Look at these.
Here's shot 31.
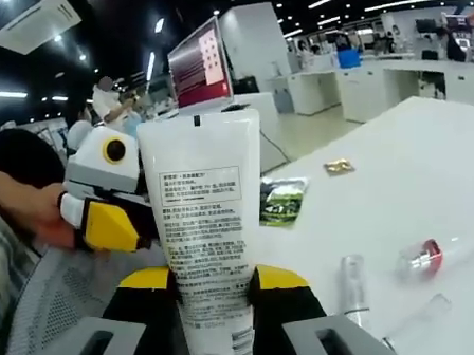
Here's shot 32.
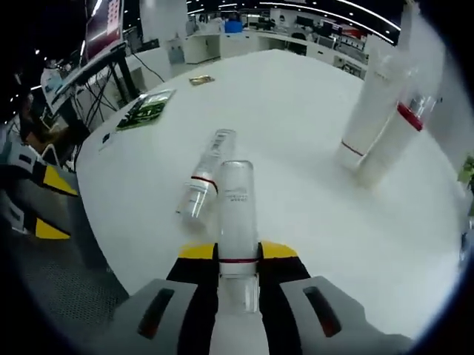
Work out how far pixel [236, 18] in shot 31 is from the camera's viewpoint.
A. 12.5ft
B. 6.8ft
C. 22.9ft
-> A
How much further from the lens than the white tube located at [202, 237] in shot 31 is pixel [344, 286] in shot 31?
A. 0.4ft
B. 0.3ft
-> A
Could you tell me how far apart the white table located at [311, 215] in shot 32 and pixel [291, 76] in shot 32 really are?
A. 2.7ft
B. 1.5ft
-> B
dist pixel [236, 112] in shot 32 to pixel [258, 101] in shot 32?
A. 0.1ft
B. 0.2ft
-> B
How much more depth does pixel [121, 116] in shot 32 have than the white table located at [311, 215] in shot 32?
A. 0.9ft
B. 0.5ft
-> B
